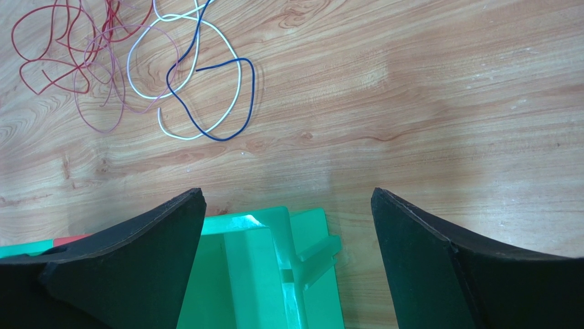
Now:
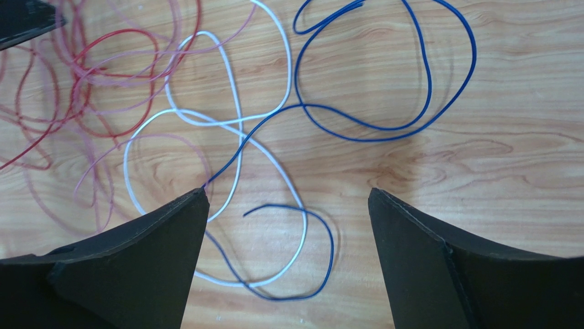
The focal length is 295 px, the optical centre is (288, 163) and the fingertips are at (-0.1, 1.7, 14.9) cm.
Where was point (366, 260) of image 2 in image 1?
[282, 85]
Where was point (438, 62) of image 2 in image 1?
out of view
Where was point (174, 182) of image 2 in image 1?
[160, 72]
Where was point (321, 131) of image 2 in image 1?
out of view
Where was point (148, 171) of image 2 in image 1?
[145, 70]
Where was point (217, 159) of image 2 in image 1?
[185, 45]
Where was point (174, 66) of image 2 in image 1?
out of view
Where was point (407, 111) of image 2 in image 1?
out of view
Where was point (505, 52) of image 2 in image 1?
out of view
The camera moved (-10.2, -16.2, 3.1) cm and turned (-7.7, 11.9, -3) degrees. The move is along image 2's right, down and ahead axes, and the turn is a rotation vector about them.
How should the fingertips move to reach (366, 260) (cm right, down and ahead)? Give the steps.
In image 1: (282, 85)
Lens distortion: small
Corrected for the turn = (282, 85) rotated by (7.7, -11.9, 3) degrees = (223, 36)
Disparity in y = 36 - 260 = -224 px
Pixels from centre = 36 - 163 = -127 px
Depth = (focal length * move down - pixels from centre * move ahead) / disparity = (295 * (-16.2) - (-127) * 3.1) / (-224) = (-4779 - (-393.7)) / (-224) = -4385.3 / (-224) = 19.6 cm
Right of the camera = (x - centre x) * depth / focal length = (366 - 288) * 19.6 / 295 = 5.2 cm
Down from the camera = (y - centre y) * depth / focal length = (260 - 163) * 19.6 / 295 = 6.4 cm
From the fingertips = (right, down, depth) - fingertips = (5.2, 6.4, 19.6) - (-0.1, 1.7, 14.9) = (5.3, 4.7, 4.7) cm
Would closing now pinch that exact spot? no
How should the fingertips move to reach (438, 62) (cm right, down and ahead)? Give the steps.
In image 1: out of view, so can't triangulate
Depth by eye: about 17.4 cm
Right of the camera: about 9.0 cm
Down from the camera: about -6.0 cm
From the fingertips = (right, down, depth) - fingertips = (9.0, -6.0, 17.4) - (-0.1, 1.7, 14.9) = (9.1, -7.7, 2.5) cm
Would closing now pinch that exact spot? no
